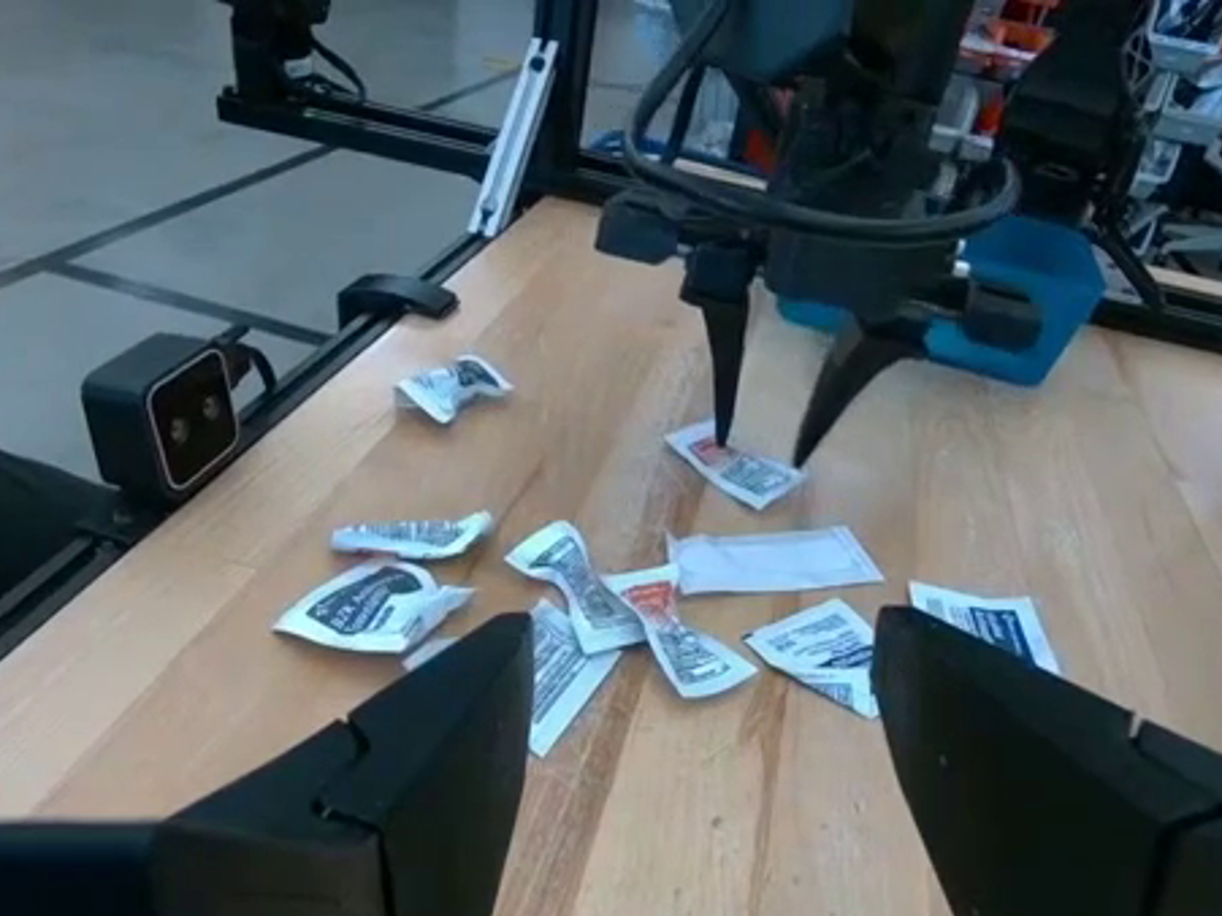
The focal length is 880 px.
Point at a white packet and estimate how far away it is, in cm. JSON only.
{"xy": [375, 611], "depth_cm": 29.1}
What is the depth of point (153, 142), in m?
2.958
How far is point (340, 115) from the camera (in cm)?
70.5
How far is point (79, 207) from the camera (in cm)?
245.7
